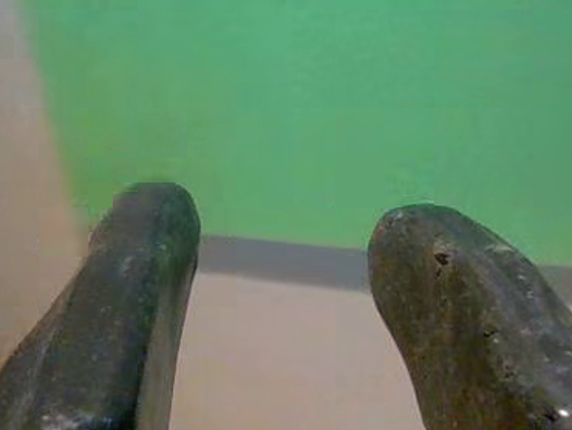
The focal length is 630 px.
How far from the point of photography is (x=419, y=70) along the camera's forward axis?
502 mm

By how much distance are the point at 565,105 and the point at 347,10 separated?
0.182 meters

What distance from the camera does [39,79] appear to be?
622 millimetres

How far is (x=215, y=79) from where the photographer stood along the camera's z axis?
55.1 cm

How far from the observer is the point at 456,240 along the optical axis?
0.081 meters

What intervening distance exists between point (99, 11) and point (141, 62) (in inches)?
2.32

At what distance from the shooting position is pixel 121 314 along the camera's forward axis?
0.063 meters

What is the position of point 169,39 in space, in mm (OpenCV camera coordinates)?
(-105, -157, 543)

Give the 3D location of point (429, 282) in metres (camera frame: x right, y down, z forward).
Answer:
(0.018, 0.008, 0.082)

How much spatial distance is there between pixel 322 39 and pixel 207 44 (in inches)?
4.01

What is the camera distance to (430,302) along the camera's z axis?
8.2cm

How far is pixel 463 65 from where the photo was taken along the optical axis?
49.2 centimetres

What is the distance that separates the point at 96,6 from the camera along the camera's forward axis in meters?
0.546

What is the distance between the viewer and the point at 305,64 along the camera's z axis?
1.712ft

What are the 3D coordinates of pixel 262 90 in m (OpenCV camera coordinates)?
(-0.022, -0.110, 0.545)
